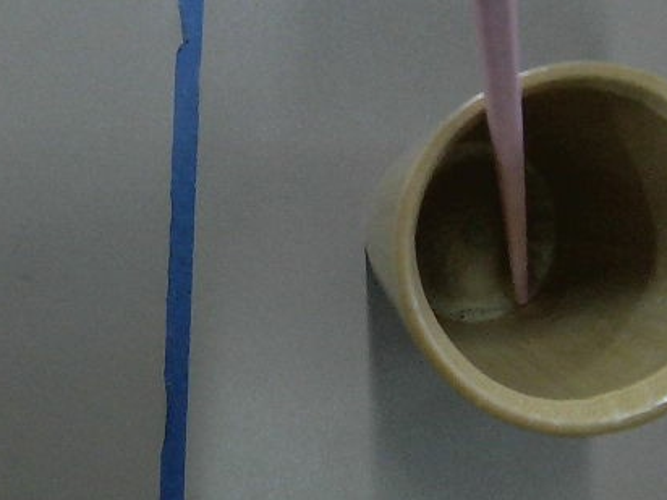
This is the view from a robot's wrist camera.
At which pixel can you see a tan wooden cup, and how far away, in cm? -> (572, 248), 27.3 cm
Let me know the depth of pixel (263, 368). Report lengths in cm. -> Somewhere near 29.6 cm.
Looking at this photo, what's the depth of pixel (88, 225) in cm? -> Close to 29.2 cm.
